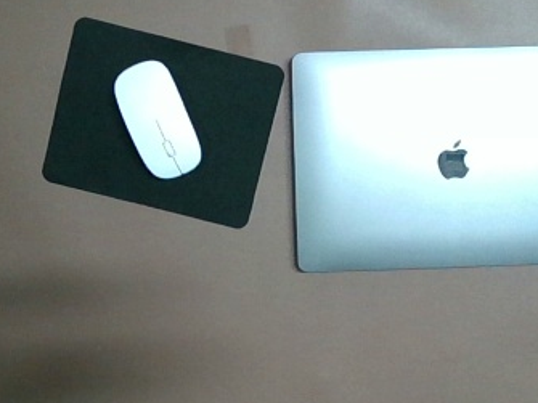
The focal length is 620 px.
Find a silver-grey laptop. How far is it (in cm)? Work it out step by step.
Location: (447, 156)
Edges: (448, 48), (454, 265)
Size in the image = √((454 - 448)² + (265 - 48)²) = 217 px
True size ≈ 20.9 cm
Distance = focal length × true size / size in the image = 620 × 20.9 / 217 = 59.7 cm
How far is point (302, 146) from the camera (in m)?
0.60
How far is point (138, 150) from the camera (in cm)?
58.8
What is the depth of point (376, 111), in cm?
59.6
